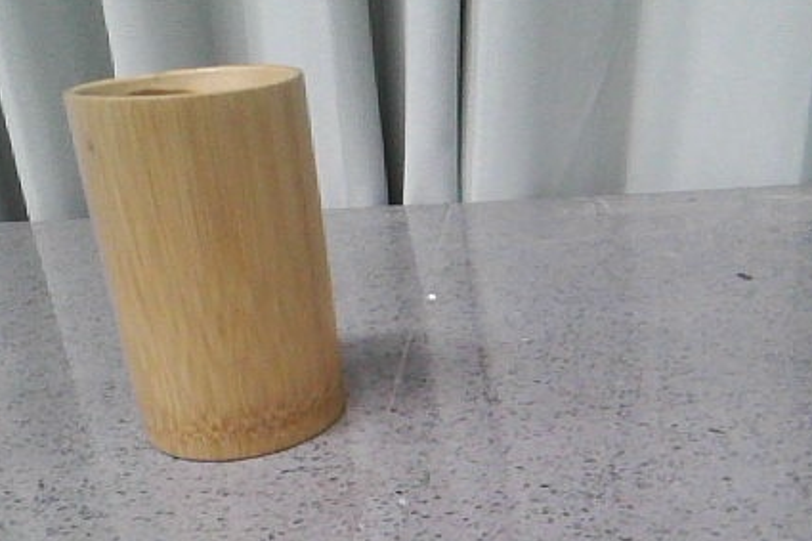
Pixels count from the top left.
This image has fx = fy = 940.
depth of the yellow-brown bamboo holder
(Unit: cm) Reply in plain English. 29.7 centimeters.
Tell me if the yellow-brown bamboo holder would slide into a 10 centimeters opening without touching the sides. Return a boolean. true
wondering how long the yellow-brown bamboo holder is
(Unit: cm) Reply in plain English. Somewhere around 14.8 centimeters.
